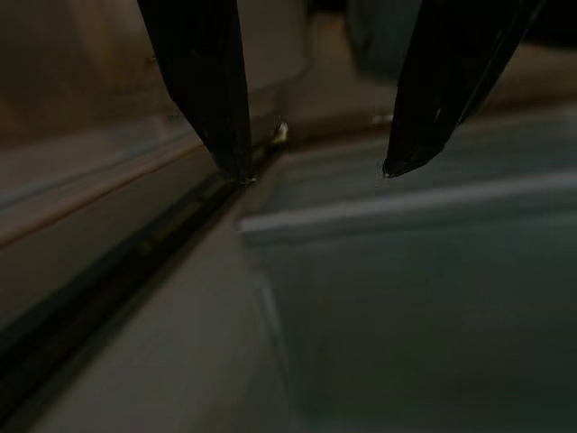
Q1. How much distance separates the camera from the spot at (432,124)?
A1. About 8.1 cm

Q2. what's the real distance the spot at (99,187) to the spot at (149,296)
A2. About 6.2 cm

Q3. Say the depth of the spot at (149,296).
A3. About 18.7 cm

Q4. Depth reading at the spot at (142,188)?
A4. About 19.5 cm

Q5. Work out how far the spot at (263,196) is from the camera's viewpoint.
A5. About 35.7 cm

Q6. How far does the spot at (181,72) lie from the point of view of this shot?
A6. About 7.1 cm

